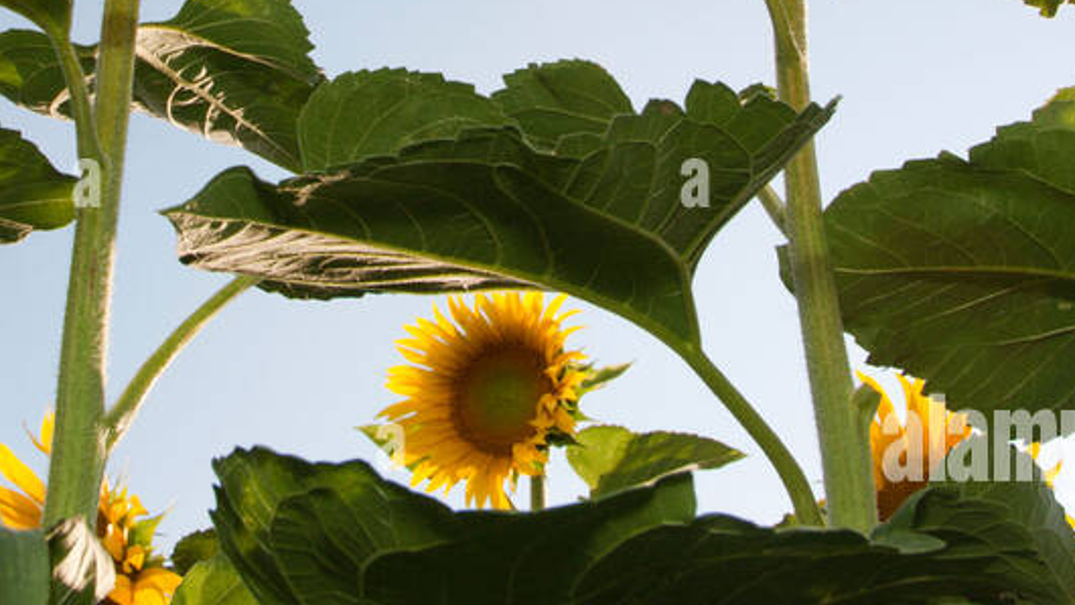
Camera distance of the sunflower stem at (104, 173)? The camera is 835 mm from the sunflower stem at (104, 173).
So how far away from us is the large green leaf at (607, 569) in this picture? 654 mm from the camera.
